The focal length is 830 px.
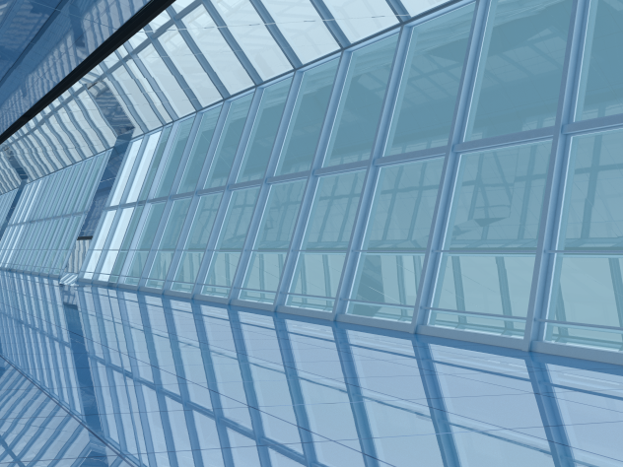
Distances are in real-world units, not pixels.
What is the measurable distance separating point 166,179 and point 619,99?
28.1 meters

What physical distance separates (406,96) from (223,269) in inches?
555

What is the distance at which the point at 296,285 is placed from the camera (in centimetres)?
3635

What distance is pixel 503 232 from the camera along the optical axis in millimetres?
45663

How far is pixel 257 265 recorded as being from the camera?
3557 cm

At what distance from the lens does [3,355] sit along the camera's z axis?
288 inches

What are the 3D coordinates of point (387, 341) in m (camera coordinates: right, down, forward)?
(0.80, 1.06, 9.65)

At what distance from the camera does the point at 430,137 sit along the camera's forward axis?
43.4 metres

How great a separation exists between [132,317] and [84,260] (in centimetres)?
1192

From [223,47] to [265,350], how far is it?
5.98 metres

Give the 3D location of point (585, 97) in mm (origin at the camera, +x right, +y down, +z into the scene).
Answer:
(16202, -7903, 50106)

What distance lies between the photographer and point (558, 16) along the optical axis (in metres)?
50.1

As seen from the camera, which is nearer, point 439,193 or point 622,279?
point 439,193

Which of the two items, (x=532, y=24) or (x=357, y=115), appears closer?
(x=357, y=115)

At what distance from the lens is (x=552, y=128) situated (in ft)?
31.4

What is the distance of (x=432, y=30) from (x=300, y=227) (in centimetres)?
3355

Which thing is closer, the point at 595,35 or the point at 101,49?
the point at 101,49

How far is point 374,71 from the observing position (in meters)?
42.5

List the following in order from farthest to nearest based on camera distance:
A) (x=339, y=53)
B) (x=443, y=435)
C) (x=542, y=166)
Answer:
(x=542, y=166), (x=339, y=53), (x=443, y=435)

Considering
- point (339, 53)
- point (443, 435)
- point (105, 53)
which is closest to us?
point (443, 435)

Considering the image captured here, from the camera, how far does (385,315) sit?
39.9 metres

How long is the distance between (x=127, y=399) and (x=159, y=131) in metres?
19.7

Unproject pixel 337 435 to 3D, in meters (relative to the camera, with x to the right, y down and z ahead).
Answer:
(0.12, 0.91, 4.48)
